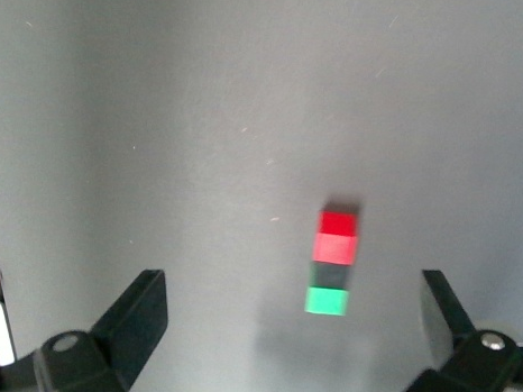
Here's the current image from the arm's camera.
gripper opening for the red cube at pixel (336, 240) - 0.037 meters.
